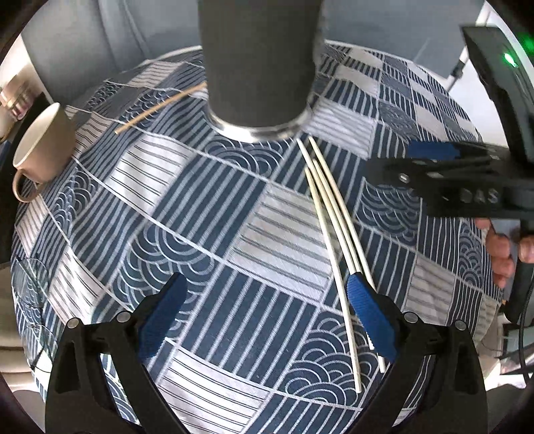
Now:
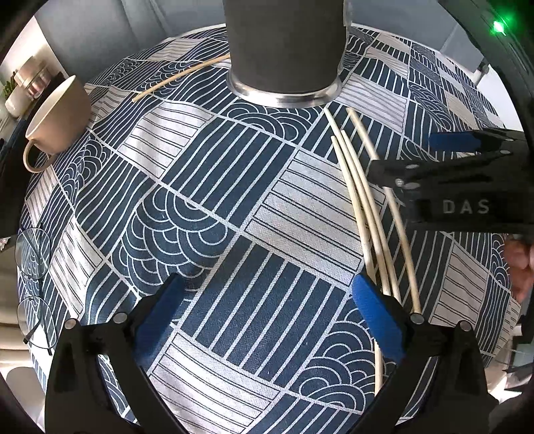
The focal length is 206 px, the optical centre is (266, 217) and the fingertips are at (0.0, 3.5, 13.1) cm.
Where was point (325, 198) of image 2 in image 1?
[296, 228]
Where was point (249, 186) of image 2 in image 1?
[229, 221]
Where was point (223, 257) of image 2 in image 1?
[211, 284]
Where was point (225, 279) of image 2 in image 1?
[214, 302]
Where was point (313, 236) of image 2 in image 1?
[286, 262]
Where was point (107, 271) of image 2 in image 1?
[108, 299]
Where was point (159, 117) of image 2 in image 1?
[142, 151]
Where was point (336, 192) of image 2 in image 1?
[306, 222]
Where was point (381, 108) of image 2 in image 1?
[349, 134]
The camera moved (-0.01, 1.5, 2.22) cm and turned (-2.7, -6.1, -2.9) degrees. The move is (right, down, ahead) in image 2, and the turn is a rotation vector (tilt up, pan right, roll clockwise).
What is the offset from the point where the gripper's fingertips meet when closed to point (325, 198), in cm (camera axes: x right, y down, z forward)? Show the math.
In image 1: (296, 228)
Lens distortion: small
Without the rotation = (296, 228) rotated by (2.7, 6.1, 2.9) degrees = (318, 221)
Disparity in y = 221 − 198 = 23 px
Pixels from centre = 221 − 217 = 4 px
Depth = (focal length × move down − pixels from centre × move ahead) / disparity = (206 × 1.5 − 4 × 2.22) / 23 = (309 − 8.88) / 23 = 300.12 / 23 = 13.0 cm
Right of the camera ≈ 3.9 cm
Down from the camera ≈ -1.3 cm
Offset = (right, down, depth) − fingertips = (3.9, -1.3, 13.0) − (0.0, 3.5, 13.1) = (3.9, -4.8, -0.1) cm
Would closing now pinch that exact spot? no
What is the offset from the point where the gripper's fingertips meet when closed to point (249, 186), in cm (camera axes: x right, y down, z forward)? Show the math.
In image 1: (229, 221)
Lens distortion: small
Without the rotation = (229, 221) rotated by (2.7, 6.1, 2.9) degrees = (251, 210)
Disparity in y = 210 − 186 = 24 px
Pixels from centre = 210 − 217 = -7 px
Depth = (focal length × move down − pixels from centre × move ahead) / disparity = (206 × 1.5 − (-7) × 2.22) / 24 = (309 − (-15.54)) / 24 = 324.54 / 24 = 13.5 cm
Right of the camera = (x − centre x) × depth / focal length = (249 − 266) × 13.5 / 206 = -1.1 cm
Down from the camera = (y − centre y) × depth / focal length = (186 − 217) × 13.5 / 206 = -2.0 cm
Offset = (right, down, depth) − fingertips = (-1.1, -2.0, 13.5) − (0.0, 3.5, 13.1) = (-1.1, -5.5, 0.4) cm
Would closing now pinch that exact spot? no
